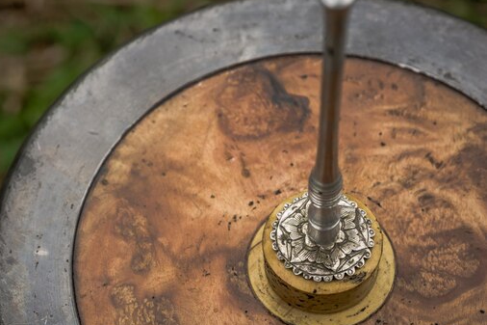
The distance from the camera to the brass cylindrical base near column 320, row 295 is 42.9 centimetres.
The distance from the camera to the silver metal rod is 38.6 centimetres.
The distance from the camera to the ornate silver base near column 316, row 254 is 43.1 centimetres.
